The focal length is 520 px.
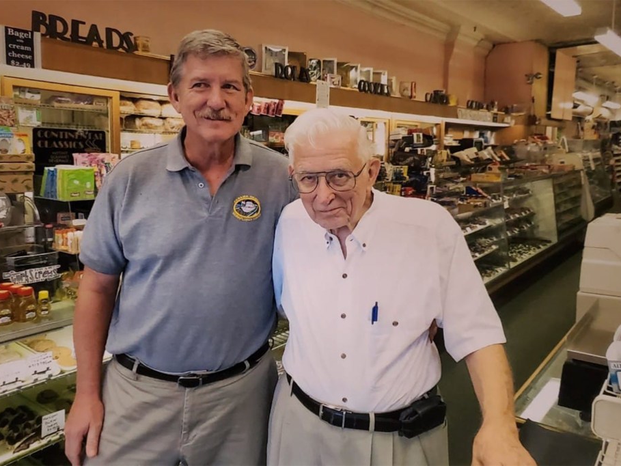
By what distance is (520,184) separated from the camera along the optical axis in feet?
24.9

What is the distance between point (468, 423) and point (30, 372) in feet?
9.06

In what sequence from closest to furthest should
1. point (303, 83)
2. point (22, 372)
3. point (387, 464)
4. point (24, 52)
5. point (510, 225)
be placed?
1. point (387, 464)
2. point (22, 372)
3. point (24, 52)
4. point (303, 83)
5. point (510, 225)

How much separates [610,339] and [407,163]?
3.32m

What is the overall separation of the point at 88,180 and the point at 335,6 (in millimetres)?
5898

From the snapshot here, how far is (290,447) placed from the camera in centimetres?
162

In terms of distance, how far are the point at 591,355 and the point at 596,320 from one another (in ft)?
2.65

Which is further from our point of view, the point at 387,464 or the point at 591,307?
the point at 591,307

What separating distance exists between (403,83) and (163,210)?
7.62 m

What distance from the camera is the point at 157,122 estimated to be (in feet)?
16.3

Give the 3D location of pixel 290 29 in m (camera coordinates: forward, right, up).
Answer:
(6.90, -0.27, 2.68)

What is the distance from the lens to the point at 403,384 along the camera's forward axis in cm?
151

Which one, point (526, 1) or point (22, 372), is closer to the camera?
point (22, 372)

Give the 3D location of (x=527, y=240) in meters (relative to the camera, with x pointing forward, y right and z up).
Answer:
(8.30, 3.41, -0.11)

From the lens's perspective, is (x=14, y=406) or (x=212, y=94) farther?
(x=14, y=406)

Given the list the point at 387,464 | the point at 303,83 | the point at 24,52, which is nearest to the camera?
the point at 387,464

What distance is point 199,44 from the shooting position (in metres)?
1.66

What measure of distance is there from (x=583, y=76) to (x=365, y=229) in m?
17.6

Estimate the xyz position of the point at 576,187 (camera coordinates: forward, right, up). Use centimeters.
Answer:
(1024, 515, 88)

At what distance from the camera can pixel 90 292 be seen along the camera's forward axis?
1.82 m

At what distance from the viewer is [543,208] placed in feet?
27.9

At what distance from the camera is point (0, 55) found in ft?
10.0

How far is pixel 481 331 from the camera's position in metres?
1.46
